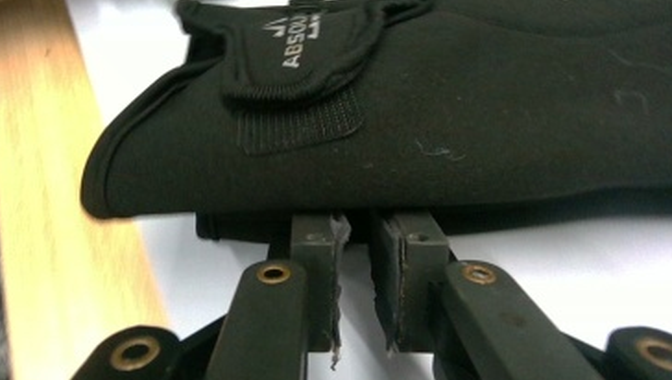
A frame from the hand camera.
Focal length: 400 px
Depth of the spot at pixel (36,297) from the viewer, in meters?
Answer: ~0.133 meters
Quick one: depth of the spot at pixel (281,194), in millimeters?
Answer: ~87 millimeters
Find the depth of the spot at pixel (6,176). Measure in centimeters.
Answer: ~16.1 centimeters
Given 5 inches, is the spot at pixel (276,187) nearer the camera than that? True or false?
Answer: true
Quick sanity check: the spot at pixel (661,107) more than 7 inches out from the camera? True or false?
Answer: false
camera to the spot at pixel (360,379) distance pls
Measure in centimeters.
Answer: ~9.7 centimeters
